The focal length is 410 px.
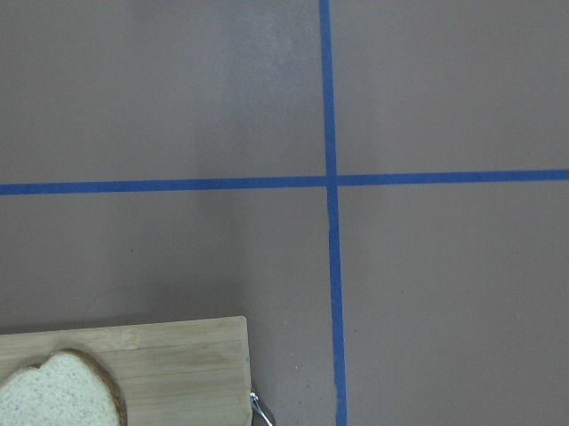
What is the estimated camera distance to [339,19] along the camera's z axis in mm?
408

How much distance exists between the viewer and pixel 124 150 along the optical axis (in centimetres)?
39.1

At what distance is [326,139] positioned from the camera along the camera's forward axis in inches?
15.53

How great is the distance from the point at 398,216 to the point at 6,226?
1.209 ft

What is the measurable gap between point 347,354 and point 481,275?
0.14 meters

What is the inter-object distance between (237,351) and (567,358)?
0.30m

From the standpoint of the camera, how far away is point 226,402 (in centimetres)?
34.9

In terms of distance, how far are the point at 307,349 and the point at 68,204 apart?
0.853ft

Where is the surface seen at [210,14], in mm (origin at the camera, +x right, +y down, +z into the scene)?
(-74, -196, 407)

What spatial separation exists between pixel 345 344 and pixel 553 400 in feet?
0.64

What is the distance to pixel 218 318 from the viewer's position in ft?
1.23

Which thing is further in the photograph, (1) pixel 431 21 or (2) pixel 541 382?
(1) pixel 431 21

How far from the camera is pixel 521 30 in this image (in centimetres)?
40.9

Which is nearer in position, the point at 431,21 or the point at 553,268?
the point at 553,268

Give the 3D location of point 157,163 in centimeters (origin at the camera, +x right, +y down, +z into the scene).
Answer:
(-12.1, -4.6, 39.0)

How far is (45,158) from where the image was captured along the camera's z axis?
390 millimetres

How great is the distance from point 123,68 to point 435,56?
1.006 ft

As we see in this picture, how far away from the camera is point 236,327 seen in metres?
0.36

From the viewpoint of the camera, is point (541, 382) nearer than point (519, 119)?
Yes

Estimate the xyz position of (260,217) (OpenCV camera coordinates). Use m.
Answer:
(-0.023, 0.006, 0.386)

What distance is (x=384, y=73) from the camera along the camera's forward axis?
15.85 inches
